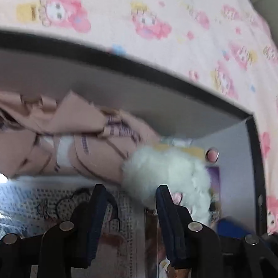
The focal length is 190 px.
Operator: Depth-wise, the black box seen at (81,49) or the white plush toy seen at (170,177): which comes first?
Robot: the black box
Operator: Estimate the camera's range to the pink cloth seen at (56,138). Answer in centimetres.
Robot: 13.4 centimetres
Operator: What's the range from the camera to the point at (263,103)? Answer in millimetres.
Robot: 398 millimetres
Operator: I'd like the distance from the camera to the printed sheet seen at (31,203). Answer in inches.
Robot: 4.5 inches
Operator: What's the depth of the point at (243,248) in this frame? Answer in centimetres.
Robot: 6.4 centimetres
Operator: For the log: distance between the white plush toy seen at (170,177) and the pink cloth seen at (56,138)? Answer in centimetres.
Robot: 9.0 centimetres
